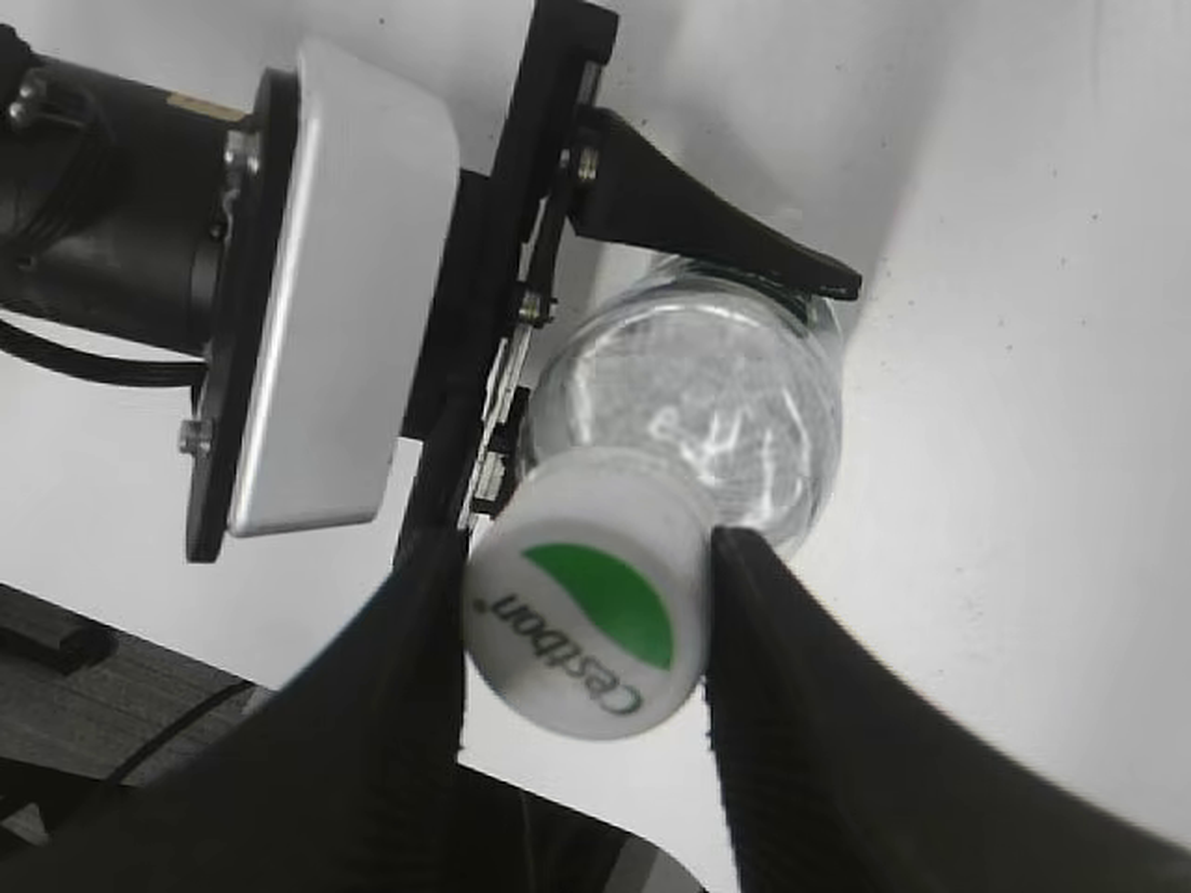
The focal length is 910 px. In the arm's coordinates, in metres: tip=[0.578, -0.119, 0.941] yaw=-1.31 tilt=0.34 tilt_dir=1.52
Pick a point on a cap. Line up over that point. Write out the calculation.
Cap: pixel (587, 624)
Where the gripper would land: (591, 603)
Error right in the image ≈ 0.003 m
Error up in the image ≈ 0.005 m, after correcting for the viewing angle (in raw pixels, the point is below the landing spot)
Image right, in the arm's axes = (cos(yaw), sin(yaw)) = (cos(-1.31), sin(-1.31)) = (0.258, -0.966)
Image up, in the arm's axes = (-sin(yaw), cos(yaw)) = (0.966, 0.258)
Move = error right * image right + error up * image up = 0.003 * (0.258, -0.966) + 0.005 * (0.966, 0.258) = (0.006, -0.002) m
Goal = tip + move = (0.578, -0.119) + (0.006, -0.002) = (0.584, -0.121) m
Distance to move = sqrt(0.006^2 + (-0.002)^2) = 0.006 m
Lined up to begin with (within 0.02 m)? 0.006 < 0.02, so yes
